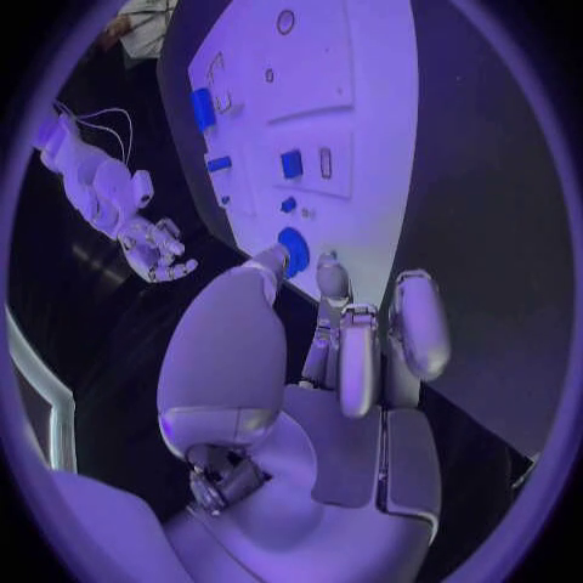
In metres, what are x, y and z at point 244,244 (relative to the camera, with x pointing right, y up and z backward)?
(-0.108, 0.087, -0.350)

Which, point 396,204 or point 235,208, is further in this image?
point 235,208

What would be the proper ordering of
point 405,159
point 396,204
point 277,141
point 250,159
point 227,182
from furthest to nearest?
point 227,182, point 250,159, point 277,141, point 396,204, point 405,159

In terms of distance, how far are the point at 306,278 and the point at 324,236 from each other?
0.079 meters

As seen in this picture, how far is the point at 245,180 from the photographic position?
0.236m

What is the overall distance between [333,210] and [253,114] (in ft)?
0.481

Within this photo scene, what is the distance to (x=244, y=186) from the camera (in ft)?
0.811

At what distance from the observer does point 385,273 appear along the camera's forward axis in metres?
0.173

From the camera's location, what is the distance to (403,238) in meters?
0.139

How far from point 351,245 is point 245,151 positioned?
7.32 inches

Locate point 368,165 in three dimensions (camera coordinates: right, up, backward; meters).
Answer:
(0.068, 0.094, -0.124)

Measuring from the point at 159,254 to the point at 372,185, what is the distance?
0.368 meters

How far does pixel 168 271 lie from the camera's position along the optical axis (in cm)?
27.4

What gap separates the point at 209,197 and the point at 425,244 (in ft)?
1.400

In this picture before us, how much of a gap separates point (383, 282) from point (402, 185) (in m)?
0.094

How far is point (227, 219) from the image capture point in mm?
342

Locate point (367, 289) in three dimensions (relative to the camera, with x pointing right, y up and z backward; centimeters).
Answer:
(9.5, 0.4, -20.1)

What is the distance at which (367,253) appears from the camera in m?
0.176

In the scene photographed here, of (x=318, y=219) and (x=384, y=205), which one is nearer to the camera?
(x=384, y=205)

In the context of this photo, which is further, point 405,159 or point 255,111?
point 255,111

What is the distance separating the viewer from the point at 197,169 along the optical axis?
31.8 centimetres

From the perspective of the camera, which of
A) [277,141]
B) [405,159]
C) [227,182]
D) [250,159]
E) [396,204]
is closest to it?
[405,159]

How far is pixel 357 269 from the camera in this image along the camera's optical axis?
195 mm
